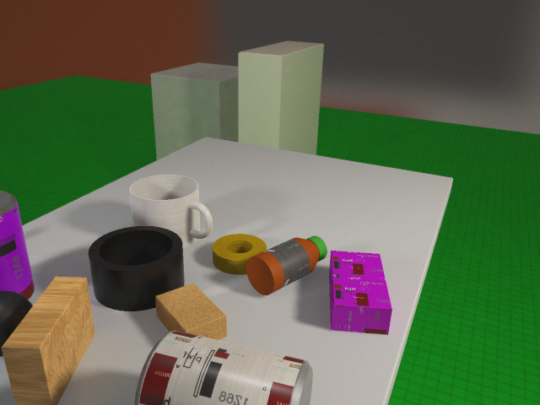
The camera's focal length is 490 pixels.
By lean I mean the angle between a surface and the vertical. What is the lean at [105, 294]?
Approximately 0 degrees
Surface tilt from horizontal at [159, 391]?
Approximately 52 degrees
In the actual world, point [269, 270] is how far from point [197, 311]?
Approximately 3.5in
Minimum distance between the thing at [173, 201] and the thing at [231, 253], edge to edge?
Approximately 0.5in
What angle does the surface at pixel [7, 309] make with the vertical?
Approximately 52 degrees
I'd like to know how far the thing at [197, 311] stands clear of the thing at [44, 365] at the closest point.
Approximately 2.3in
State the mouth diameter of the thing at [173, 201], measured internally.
Approximately 3.3in
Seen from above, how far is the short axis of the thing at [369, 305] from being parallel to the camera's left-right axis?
Approximately 5 degrees
